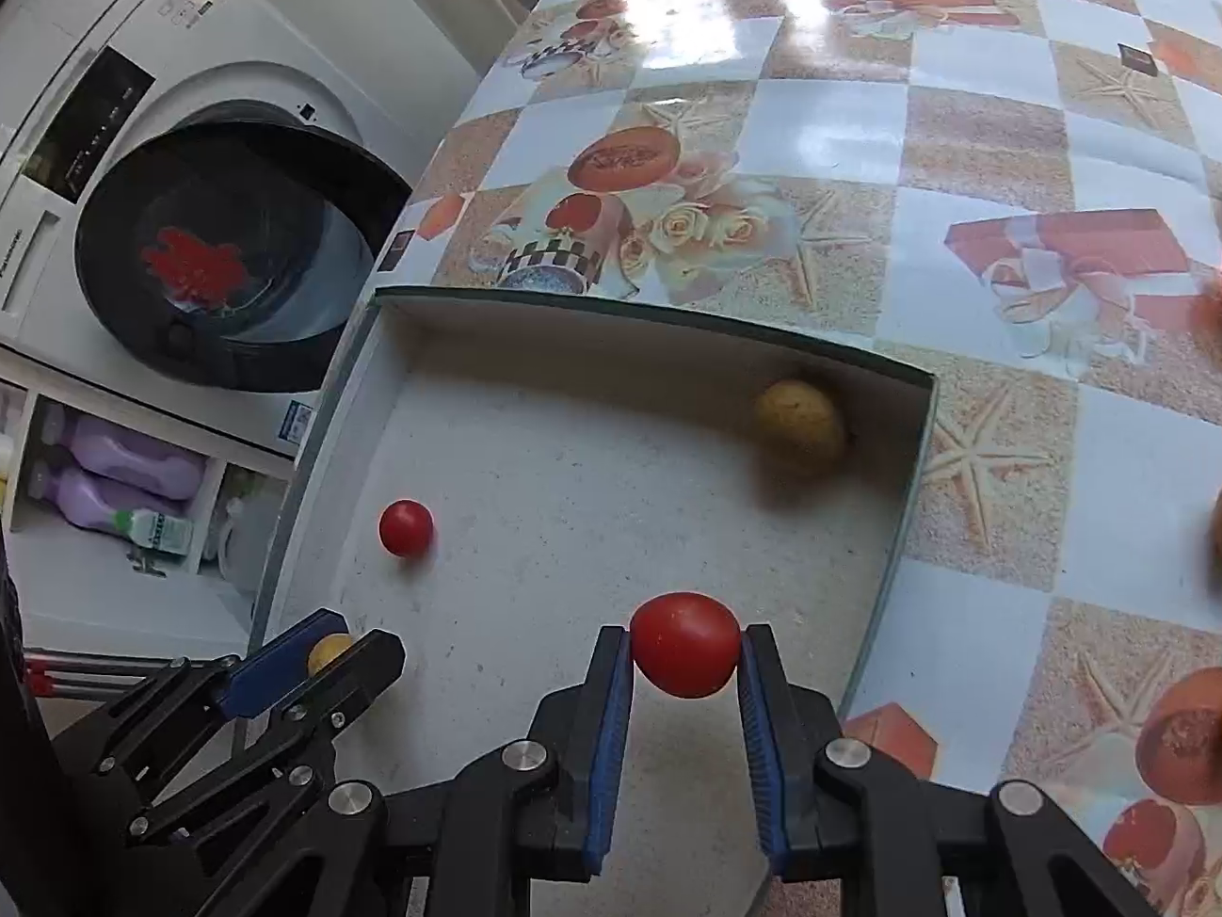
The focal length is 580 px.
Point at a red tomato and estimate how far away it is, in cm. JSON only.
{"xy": [687, 636], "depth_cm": 10.9}
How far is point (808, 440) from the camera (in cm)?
14.1
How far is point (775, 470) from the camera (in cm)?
16.4
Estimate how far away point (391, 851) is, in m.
0.06
